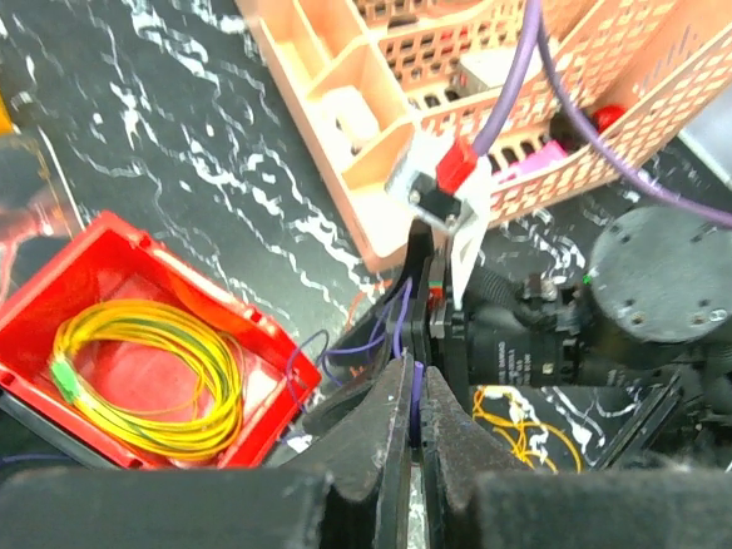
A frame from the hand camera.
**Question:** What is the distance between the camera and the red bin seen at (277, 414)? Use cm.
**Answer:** 38.1 cm

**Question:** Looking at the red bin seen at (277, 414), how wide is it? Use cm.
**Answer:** 12.2 cm

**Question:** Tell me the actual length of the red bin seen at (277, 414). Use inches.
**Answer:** 7.3 in

